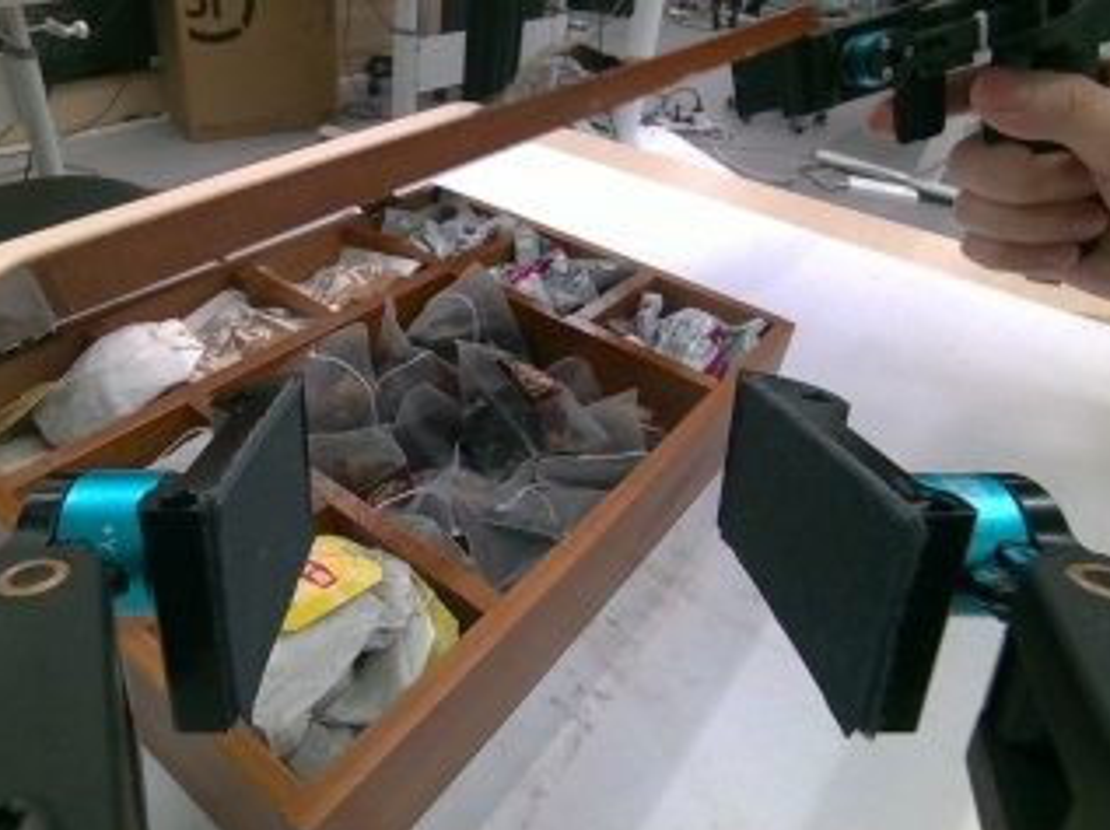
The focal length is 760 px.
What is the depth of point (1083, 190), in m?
0.269
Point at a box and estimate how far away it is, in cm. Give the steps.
Position in the image: (246, 54)
Edges: (162, 70), (334, 70)
Span in pixels = 334 - 162 = 172 px
Real span ~ 56.7 cm
Depth = focal length * real span / span in pixels = 760 * 56.7 / 172 = 250.5 cm
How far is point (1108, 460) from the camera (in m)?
0.333
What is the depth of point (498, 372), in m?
0.263
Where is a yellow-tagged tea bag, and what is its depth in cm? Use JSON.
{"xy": [341, 569], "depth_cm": 18.9}
